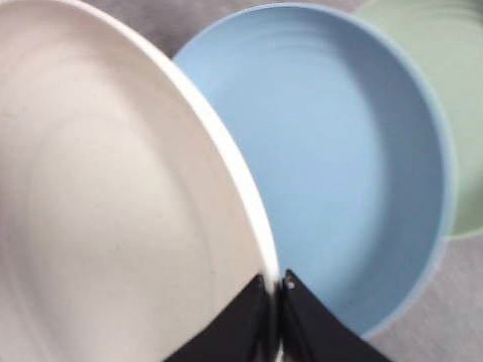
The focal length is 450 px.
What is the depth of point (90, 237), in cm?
17.5
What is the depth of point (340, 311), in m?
0.262
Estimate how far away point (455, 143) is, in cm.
35.3
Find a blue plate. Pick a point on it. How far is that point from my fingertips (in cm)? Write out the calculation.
Where the fingertips would meet: at (274, 286), depth ~ 13.3 cm
Blue plate: at (334, 122), depth ~ 26.3 cm
Ahead = object depth - fingertip depth = 26.3 - 13.3 = 13.0 cm
Right of the fingertips ~ 3.5 cm
Down from the fingertips ~ -6.8 cm
Straight-line distance = sqrt(ahead**2 + right**2 + down**2) = sqrt(13.0**2 + 3.5**2 + (-6.8)**2) = 15.1 cm
